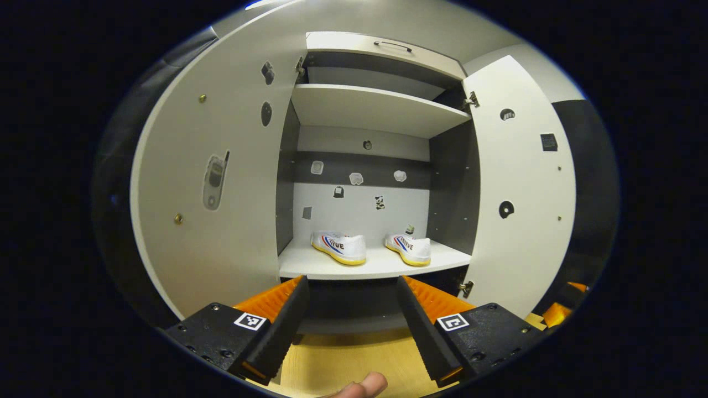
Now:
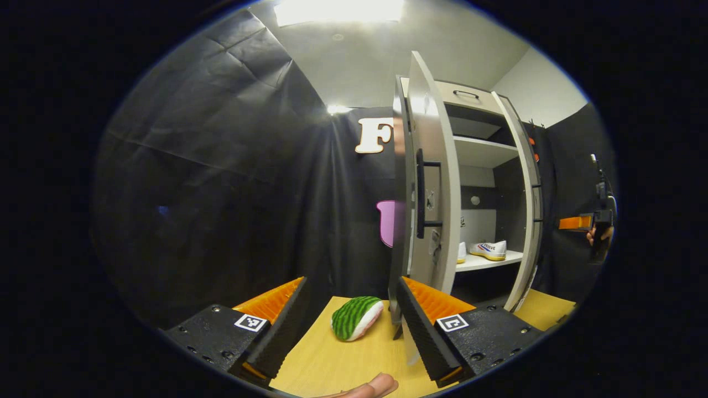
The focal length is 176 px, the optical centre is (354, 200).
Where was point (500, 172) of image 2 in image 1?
[437, 143]
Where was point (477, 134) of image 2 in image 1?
[411, 95]
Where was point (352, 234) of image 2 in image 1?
hidden
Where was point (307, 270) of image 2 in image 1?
hidden
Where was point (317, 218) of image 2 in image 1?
hidden
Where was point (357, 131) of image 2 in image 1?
hidden
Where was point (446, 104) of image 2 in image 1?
[361, 52]
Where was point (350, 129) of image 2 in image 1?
hidden
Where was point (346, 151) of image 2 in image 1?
hidden
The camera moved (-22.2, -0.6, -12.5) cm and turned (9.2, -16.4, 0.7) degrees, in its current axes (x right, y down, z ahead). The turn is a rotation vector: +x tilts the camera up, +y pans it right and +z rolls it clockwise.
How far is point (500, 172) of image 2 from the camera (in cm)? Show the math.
Same point in image 1: (437, 143)
Lens distortion: too large to triangulate
Depth by eye ≈ 57.8 cm
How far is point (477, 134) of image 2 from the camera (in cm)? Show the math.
Same point in image 1: (411, 95)
Lens distortion: too large to triangulate
Depth by eye ≈ 62.4 cm
